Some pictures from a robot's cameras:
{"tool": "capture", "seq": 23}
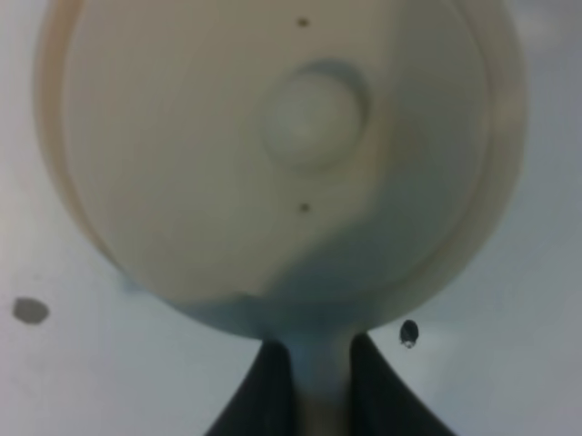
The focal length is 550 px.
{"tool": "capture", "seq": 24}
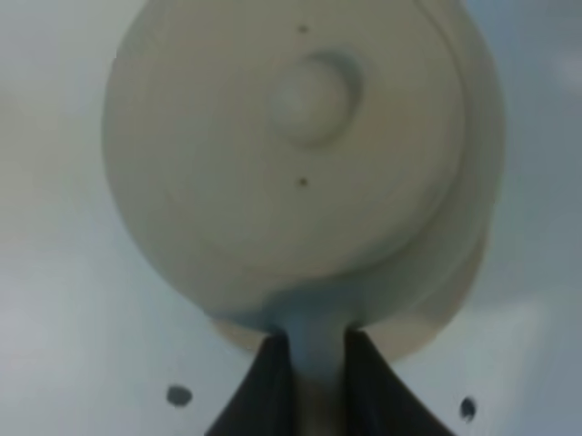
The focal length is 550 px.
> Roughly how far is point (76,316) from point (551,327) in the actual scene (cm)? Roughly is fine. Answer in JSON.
{"result_cm": 19}
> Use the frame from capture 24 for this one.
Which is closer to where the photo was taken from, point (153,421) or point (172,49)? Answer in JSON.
{"result": "point (172,49)"}
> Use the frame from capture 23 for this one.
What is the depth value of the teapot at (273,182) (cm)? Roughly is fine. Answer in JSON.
{"result_cm": 15}
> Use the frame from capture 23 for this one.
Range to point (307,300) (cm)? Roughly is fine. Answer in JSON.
{"result_cm": 16}
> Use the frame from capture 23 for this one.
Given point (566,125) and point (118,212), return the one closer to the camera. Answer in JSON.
{"result": "point (118,212)"}
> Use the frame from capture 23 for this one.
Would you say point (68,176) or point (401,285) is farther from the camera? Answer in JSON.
{"result": "point (401,285)"}
